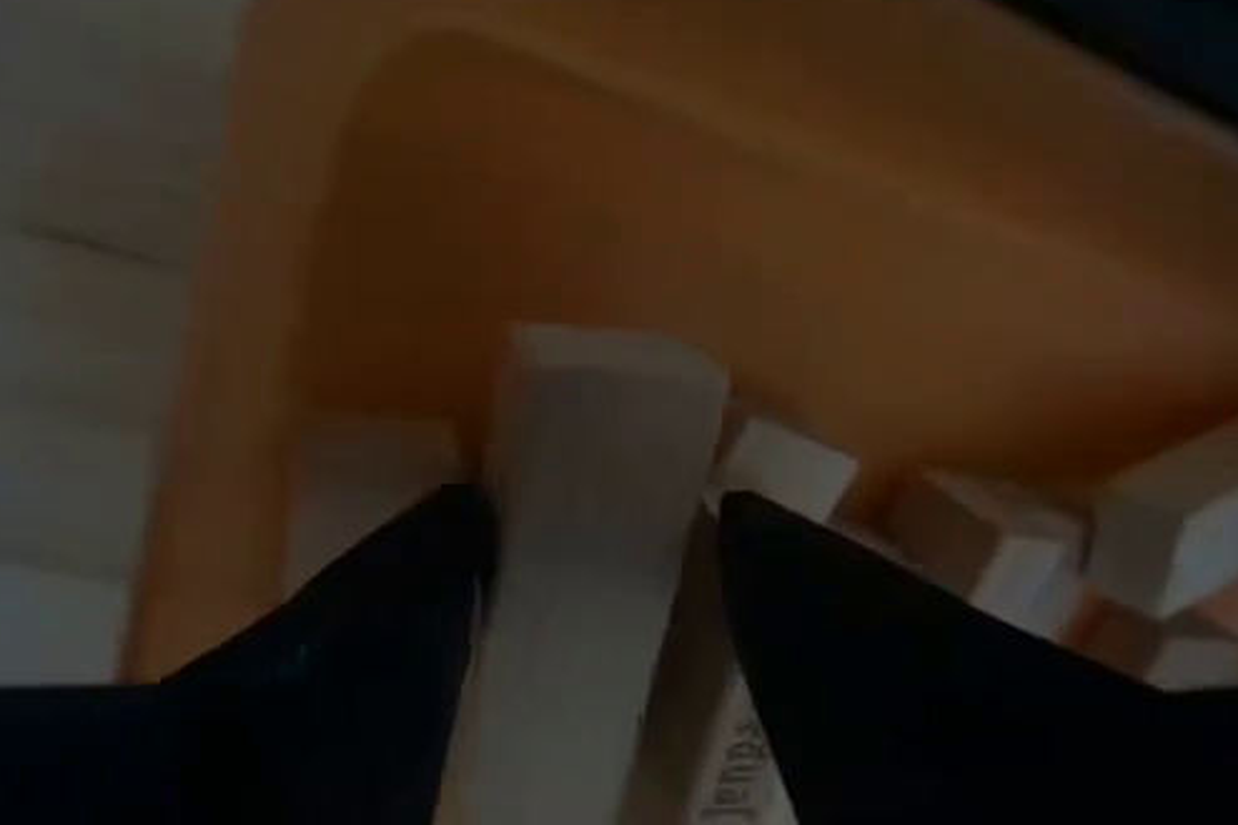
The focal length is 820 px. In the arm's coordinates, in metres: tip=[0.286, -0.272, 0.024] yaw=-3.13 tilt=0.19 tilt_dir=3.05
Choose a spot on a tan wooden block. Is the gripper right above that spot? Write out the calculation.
Tan wooden block: at (587, 487)
Spot straight below the gripper: (608, 516)
Offset right in the image ≈ -0.005 m
Offset up in the image ≈ 0.008 m
Image right, in the arm's axes = (cos(yaw), sin(yaw)) = (cos(-3.13), sin(-3.13)) = (-1.000, -0.012)
Image up, in the arm's axes = (-sin(yaw), cos(yaw)) = (0.012, -1.000)
Move = offset right × image right + offset up × image up = -0.005 × (-1.000, -0.012) + 0.008 × (0.012, -1.000) = (0.005, -0.008) m
Goal = tip + move = (0.286, -0.272) + (0.005, -0.008) = (0.291, -0.280) m
Length of the move = √(0.005² + (-0.008)²) = 0.009 m
Lined up (within 0.02 m)? 0.009 < 0.02, so yes
